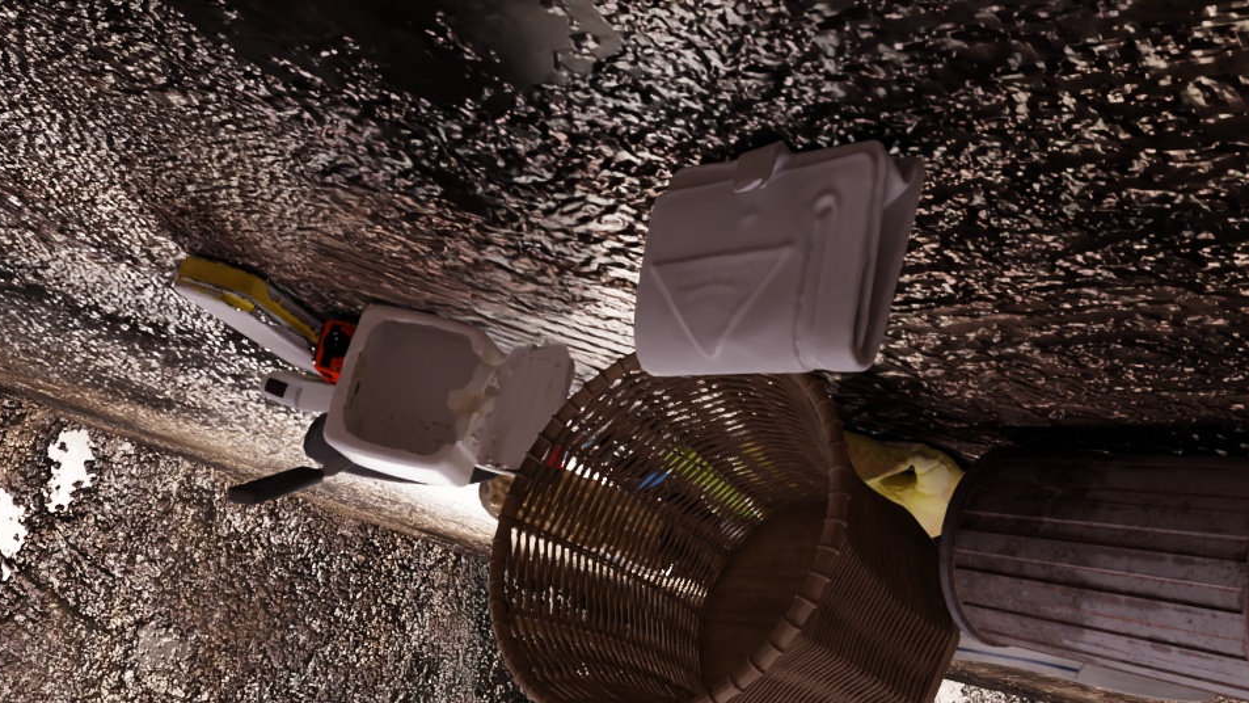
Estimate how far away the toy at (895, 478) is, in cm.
85.0
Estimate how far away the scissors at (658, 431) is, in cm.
87.4
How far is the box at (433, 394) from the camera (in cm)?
80.1
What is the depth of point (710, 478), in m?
0.990
